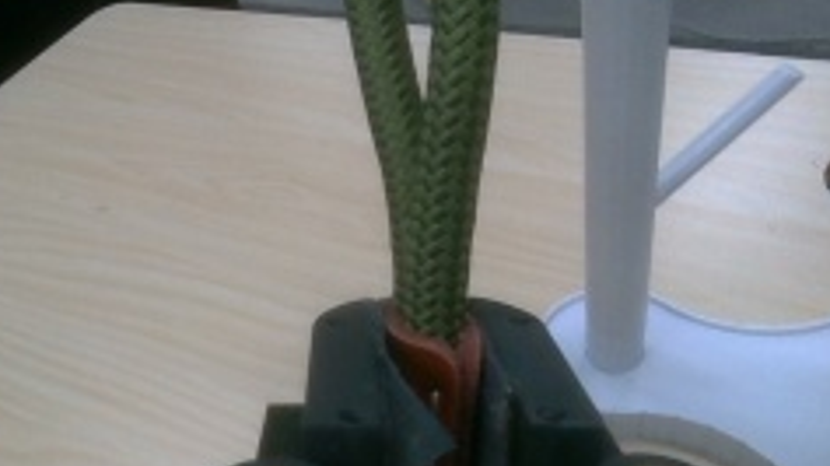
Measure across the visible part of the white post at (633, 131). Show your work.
Physical span ≈ 1.8 cm
Endpoints: (586, 131), (660, 131)
Apparent span = 660 - 586 = 74 px
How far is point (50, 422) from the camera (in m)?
0.33
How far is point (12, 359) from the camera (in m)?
0.36
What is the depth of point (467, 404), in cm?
9.5
